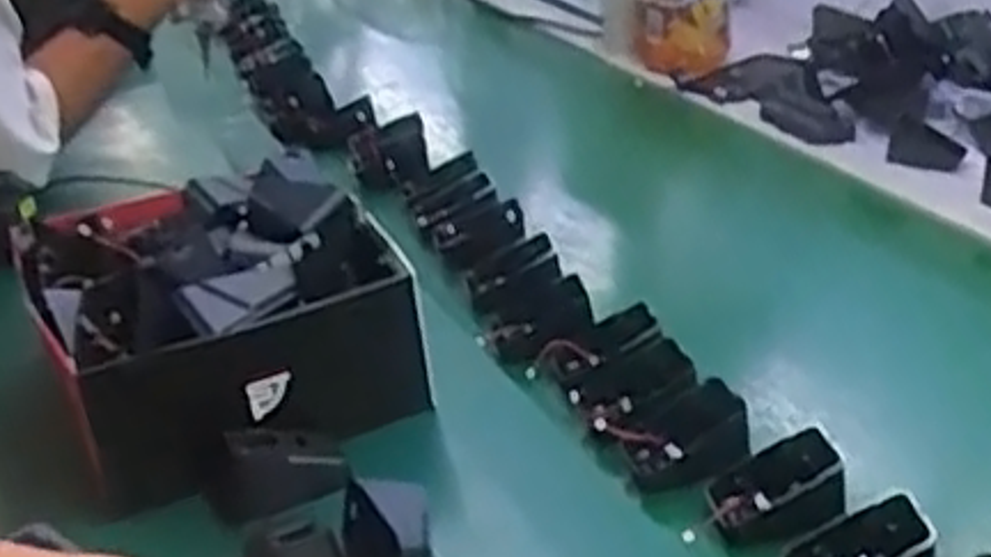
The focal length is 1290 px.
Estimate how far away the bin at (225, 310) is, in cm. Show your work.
Edge pixels: (60, 382), (406, 260)
Actual size ≈ 22.4 cm
Apparent size = √((406 − 60)² + (382 − 260)²) = 367 px
Depth = focal length × actual size ÷ apparent size = 1290 × 22.4 ÷ 367 = 78.7 cm
